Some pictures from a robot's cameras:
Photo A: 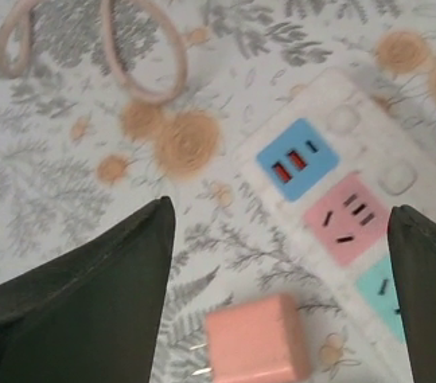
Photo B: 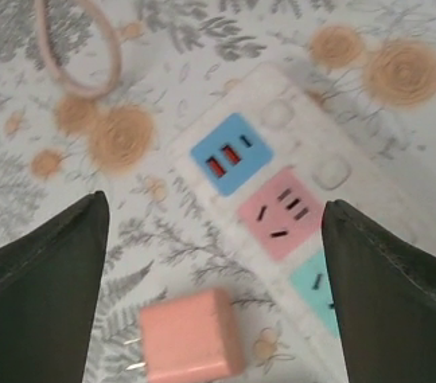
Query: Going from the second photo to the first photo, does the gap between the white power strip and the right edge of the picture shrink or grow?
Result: shrink
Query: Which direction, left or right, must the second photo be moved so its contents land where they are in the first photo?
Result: right
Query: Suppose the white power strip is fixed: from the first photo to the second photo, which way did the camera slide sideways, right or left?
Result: right
